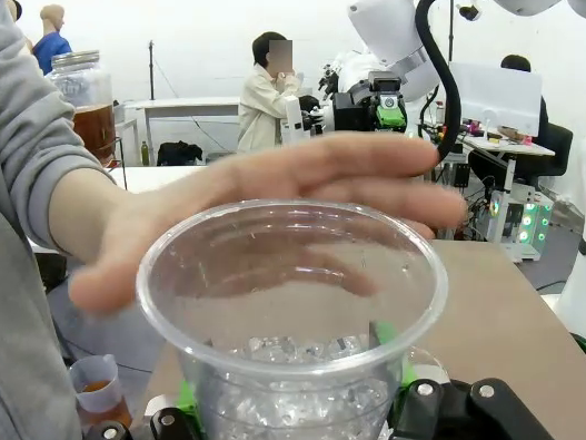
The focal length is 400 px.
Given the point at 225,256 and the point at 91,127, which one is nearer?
the point at 225,256

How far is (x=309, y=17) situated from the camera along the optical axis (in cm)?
328.1

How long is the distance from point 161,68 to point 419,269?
3.891 metres

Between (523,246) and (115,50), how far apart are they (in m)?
3.926

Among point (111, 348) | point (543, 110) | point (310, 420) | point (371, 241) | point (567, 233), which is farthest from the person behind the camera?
point (567, 233)

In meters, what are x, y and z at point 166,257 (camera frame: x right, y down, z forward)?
(-0.038, 0.011, 0.117)

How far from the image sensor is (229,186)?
210 millimetres

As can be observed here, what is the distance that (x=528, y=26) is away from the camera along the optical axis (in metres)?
3.362

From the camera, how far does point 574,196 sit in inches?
120.35

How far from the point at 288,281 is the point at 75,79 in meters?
0.770

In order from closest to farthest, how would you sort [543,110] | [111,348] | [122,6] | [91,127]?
[91,127] < [111,348] < [543,110] < [122,6]

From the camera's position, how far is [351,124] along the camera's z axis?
47.1 cm

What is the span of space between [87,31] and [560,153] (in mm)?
4326

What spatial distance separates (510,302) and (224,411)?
2.052ft

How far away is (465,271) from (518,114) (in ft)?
5.801

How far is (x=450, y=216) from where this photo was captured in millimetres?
188

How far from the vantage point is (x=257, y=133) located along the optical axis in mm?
2216

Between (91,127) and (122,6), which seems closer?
(91,127)

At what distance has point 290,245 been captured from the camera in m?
0.145

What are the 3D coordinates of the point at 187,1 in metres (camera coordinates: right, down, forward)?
(-0.953, -2.001, 3.237)

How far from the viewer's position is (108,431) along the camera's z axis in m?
0.094

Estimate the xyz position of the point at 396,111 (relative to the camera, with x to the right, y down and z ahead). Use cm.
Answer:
(10.0, -10.5, 37.3)

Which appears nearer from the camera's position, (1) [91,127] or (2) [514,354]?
(2) [514,354]
